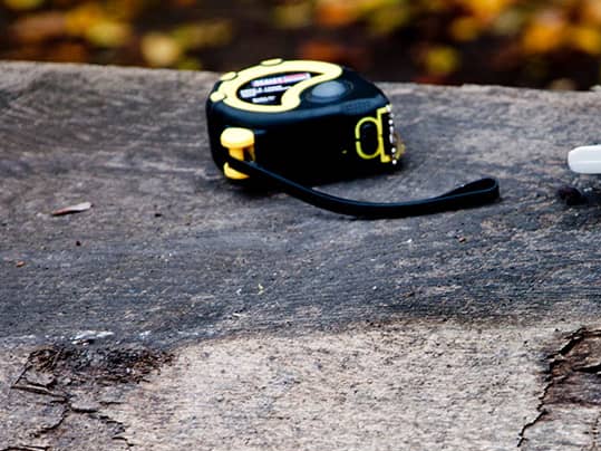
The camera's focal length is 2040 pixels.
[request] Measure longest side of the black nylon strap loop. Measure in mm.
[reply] 119
